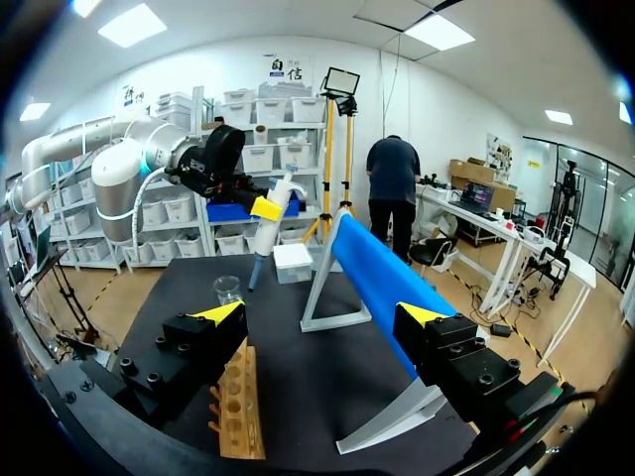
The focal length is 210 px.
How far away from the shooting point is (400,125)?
2360 millimetres

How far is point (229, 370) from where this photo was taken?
0.241 metres

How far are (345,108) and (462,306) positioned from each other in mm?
2131

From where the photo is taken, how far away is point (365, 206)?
2.643 metres

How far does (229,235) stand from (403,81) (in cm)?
289.8

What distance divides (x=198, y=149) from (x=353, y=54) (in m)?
2.668

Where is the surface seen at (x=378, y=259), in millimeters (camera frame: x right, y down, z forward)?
(62, 30, 222)

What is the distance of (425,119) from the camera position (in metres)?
2.390

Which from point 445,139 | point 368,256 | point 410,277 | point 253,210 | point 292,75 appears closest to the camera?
point 410,277

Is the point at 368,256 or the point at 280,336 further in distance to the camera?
the point at 280,336

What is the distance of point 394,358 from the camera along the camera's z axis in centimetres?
34.9

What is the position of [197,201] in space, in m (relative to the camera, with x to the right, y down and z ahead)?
(-1.122, -0.272, 1.658)

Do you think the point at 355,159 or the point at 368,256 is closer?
the point at 368,256

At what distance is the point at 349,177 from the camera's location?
2022mm

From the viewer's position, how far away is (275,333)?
0.418 m

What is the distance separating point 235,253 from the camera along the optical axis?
1.956m

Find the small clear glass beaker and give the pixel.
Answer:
[228, 288]

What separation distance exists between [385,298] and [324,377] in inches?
9.58
